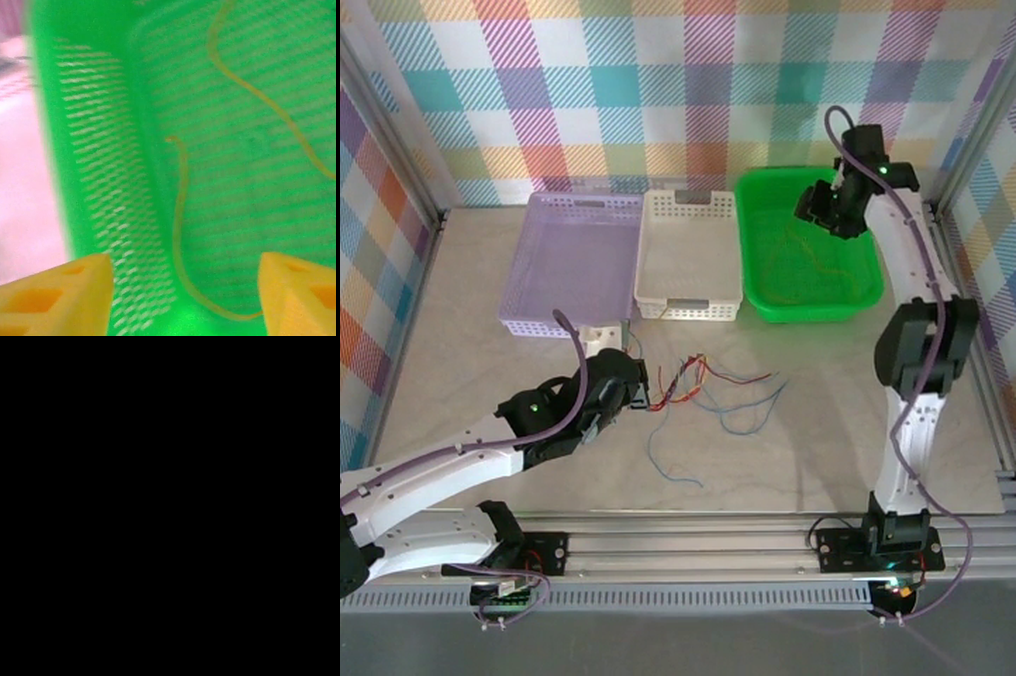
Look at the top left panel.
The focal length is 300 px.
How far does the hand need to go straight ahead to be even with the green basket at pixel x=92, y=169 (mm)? Approx. 140 millimeters
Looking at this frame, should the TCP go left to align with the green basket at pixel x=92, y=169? Yes
